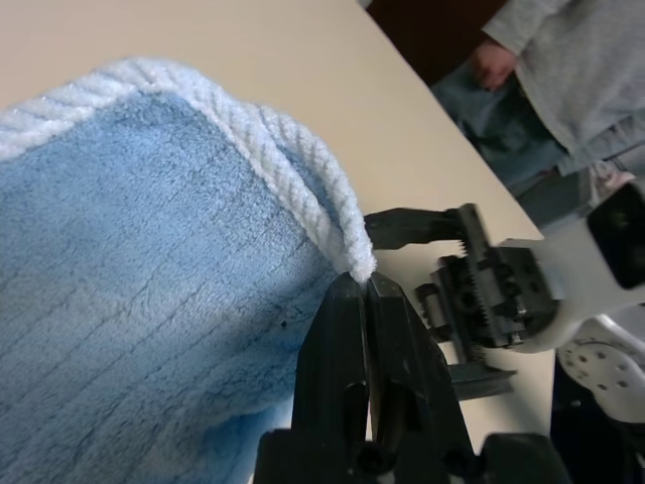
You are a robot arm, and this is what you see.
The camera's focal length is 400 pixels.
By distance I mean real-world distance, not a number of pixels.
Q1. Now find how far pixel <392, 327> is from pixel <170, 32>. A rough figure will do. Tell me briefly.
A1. roughly 31 centimetres

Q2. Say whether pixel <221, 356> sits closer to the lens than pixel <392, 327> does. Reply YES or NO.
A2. NO

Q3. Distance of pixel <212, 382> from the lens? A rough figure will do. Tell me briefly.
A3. Looks like 13 centimetres.

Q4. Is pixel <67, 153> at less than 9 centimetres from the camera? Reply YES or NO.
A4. NO

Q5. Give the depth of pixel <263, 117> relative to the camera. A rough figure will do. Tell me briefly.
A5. Looks like 13 centimetres.

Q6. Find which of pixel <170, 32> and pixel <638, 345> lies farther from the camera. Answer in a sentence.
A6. Pixel <170, 32> sits farther back.

